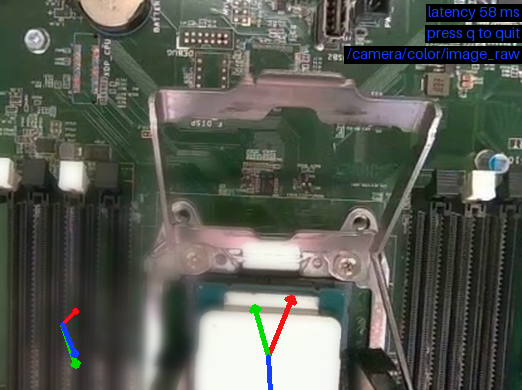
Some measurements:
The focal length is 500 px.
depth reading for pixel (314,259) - 15.4cm.
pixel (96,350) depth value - 15.8cm.
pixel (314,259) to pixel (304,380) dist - 3.6cm.
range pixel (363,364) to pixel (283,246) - 4.0cm.
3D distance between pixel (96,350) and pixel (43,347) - 1.7cm.
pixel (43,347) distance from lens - 15.7cm.
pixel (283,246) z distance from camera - 15.2cm.
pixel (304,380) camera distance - 15.1cm.
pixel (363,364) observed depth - 13.7cm.
